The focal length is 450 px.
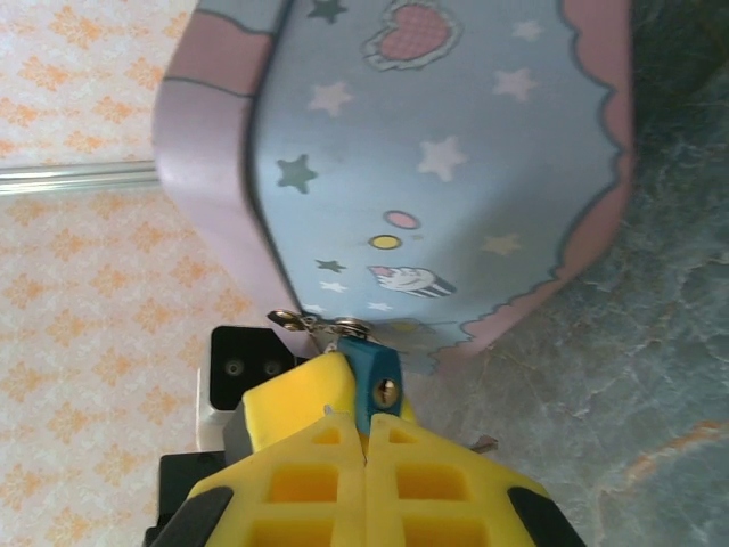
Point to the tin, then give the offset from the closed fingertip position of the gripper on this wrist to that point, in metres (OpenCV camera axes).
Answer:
[456,149], offset (0.012, -0.053, -0.028)

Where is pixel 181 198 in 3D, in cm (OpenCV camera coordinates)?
(-3.2, -1.2, 7.5)

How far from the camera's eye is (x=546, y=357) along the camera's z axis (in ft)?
0.71

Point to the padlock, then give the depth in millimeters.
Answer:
[374, 382], 119 millimeters

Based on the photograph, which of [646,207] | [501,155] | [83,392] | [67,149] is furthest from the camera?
[67,149]

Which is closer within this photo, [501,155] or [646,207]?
[501,155]

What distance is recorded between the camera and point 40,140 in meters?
0.68

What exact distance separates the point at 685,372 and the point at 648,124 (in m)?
0.08

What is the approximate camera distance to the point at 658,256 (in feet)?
0.49

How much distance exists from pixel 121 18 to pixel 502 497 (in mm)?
657

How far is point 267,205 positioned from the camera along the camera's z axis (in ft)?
0.25

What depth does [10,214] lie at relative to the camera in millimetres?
726

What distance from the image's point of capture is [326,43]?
0.07 meters

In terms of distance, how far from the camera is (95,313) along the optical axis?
2.309 ft

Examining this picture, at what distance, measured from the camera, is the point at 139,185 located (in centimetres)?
78.8

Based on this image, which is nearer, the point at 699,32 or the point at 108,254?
the point at 699,32

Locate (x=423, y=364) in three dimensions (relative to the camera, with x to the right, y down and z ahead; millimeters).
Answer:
(20, 36, 169)

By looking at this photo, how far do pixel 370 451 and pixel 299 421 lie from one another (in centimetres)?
5.4

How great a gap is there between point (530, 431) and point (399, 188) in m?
0.21
